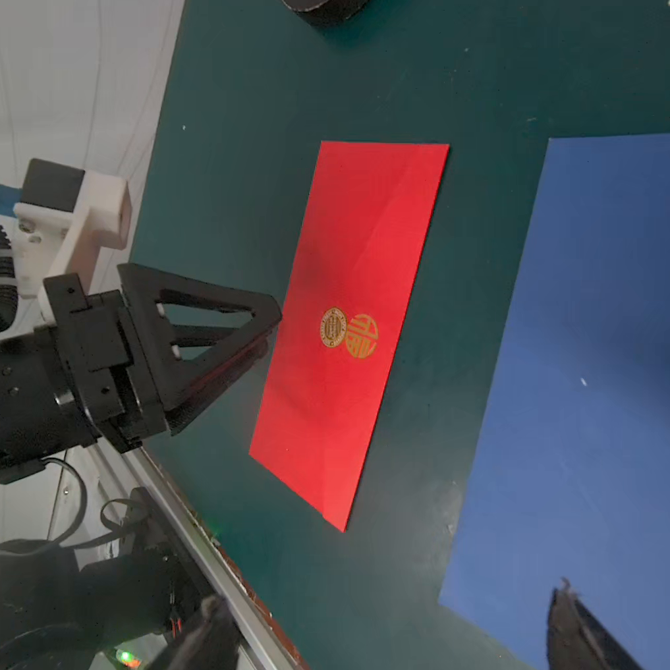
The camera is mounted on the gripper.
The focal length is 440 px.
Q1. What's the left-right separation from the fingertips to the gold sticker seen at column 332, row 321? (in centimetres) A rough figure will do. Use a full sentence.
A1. Taken left-right from the claw, the gold sticker seen at column 332, row 321 is located 3 cm to the left.

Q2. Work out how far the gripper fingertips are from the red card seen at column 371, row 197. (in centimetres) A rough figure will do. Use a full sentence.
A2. The straight-line distance between the gripper tips and the red card is 23 cm.

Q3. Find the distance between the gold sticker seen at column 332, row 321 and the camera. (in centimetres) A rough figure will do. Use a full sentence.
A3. The estimated depth of the gold sticker seen at column 332, row 321 from the camera is 29 cm.

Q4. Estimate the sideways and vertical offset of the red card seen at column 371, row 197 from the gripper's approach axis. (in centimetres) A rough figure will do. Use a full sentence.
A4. Aligning the claw with the red card seen at column 371, row 197 in gripper coordinates takes 1 cm to the left and 6 cm up.

